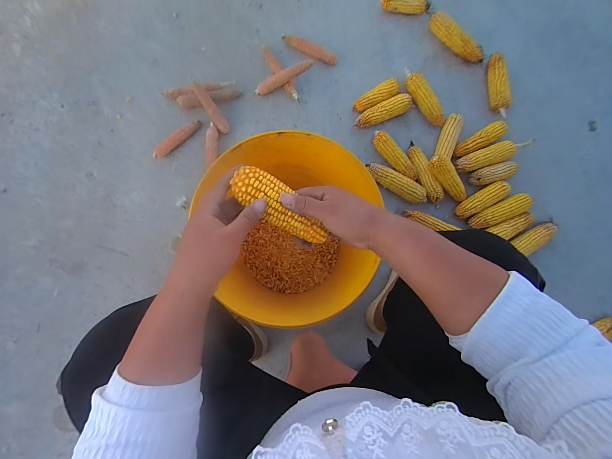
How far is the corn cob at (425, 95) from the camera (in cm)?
79.9
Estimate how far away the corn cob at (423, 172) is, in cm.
75.9
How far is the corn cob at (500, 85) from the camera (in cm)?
81.6
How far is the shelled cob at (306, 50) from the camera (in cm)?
82.5
